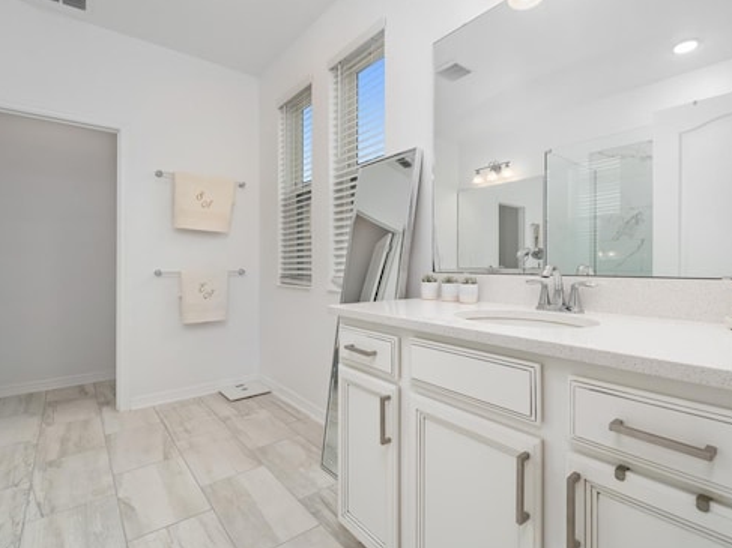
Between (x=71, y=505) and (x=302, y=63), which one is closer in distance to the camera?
(x=71, y=505)

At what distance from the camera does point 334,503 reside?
167cm

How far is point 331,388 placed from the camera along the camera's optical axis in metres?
2.00

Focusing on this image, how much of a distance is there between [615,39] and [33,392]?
4459mm

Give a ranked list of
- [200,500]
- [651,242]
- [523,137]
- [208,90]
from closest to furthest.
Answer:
[651,242]
[523,137]
[200,500]
[208,90]

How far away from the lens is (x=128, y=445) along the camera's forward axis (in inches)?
91.1

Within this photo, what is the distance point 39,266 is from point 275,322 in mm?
2048

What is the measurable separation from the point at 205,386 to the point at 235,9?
108 inches

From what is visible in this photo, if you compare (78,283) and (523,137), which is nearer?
(523,137)

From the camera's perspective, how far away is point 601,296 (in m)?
1.11

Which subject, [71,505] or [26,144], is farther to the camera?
[26,144]

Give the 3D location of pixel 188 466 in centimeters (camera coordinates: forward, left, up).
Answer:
(204, 89, -98)

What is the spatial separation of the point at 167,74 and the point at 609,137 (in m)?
3.16

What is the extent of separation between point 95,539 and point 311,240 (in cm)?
172

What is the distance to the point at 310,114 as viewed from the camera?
9.02ft

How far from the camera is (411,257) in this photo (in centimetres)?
181

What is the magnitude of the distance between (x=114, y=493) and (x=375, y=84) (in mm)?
2402

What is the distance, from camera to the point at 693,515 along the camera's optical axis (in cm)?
53

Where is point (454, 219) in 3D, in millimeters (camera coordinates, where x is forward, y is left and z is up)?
(1605, -407, 245)

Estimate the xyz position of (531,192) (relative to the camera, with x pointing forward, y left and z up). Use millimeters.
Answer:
(1308, -626, 306)

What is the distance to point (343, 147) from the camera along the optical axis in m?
2.32

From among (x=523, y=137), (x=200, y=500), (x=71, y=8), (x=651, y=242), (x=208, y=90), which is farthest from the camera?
(x=208, y=90)

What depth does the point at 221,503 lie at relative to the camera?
1.70 m
